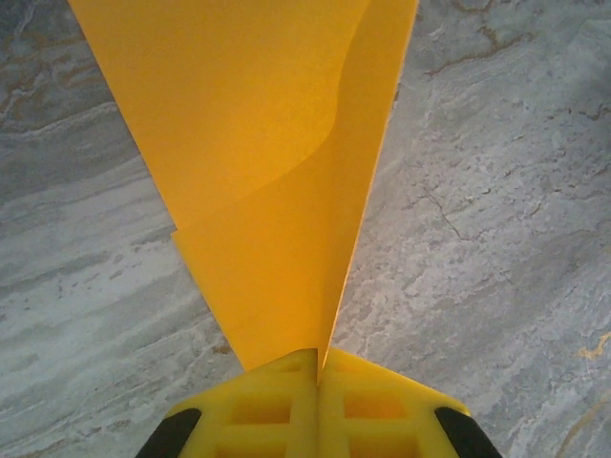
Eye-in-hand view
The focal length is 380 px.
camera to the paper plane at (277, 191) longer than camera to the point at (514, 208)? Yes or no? No.
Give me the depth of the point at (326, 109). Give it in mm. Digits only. 111
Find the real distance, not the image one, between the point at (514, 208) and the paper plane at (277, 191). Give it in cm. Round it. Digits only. 8
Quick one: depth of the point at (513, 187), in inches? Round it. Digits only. 5
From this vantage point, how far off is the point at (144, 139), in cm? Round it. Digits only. 10
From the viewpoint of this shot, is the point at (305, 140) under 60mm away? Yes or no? No.
